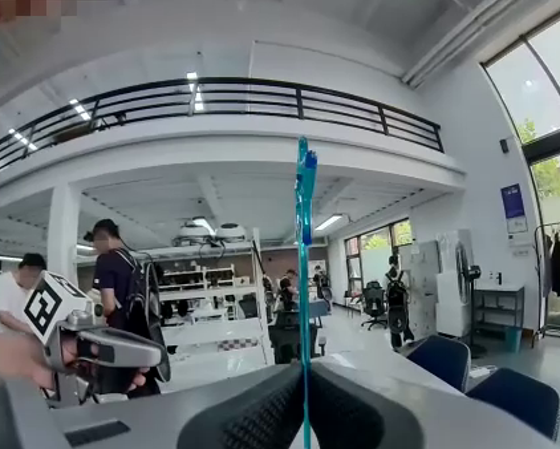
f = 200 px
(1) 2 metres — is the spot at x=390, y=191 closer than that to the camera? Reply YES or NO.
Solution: NO
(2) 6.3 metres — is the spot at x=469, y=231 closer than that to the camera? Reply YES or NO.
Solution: YES
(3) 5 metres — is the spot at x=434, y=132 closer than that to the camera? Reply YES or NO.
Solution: YES
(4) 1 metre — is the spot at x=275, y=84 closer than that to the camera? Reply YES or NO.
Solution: NO
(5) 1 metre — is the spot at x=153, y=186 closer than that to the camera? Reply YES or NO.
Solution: NO
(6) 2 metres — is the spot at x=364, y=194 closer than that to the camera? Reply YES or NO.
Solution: NO
